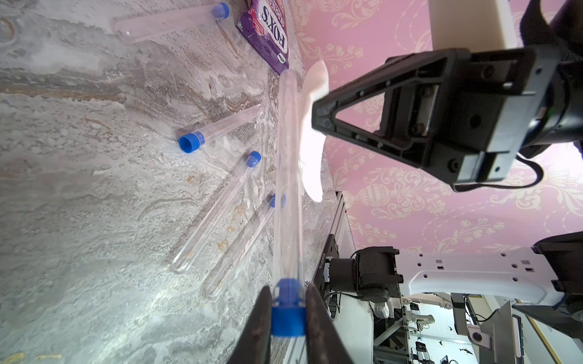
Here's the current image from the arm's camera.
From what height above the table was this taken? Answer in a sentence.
The camera is at 0.169 m.
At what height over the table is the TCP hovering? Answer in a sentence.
The tips are 0.119 m up.
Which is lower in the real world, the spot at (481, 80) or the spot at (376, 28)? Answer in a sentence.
It's the spot at (376, 28).
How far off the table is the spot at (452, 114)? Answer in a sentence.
It's 0.206 m up.
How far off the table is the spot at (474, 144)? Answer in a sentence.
Its height is 0.212 m.
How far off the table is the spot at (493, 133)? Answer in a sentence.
It's 0.218 m up.
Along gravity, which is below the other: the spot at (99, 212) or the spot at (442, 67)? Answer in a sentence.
It's the spot at (99, 212).
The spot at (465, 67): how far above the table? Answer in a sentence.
It's 0.214 m up.
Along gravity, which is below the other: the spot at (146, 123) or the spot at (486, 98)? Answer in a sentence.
The spot at (146, 123) is lower.
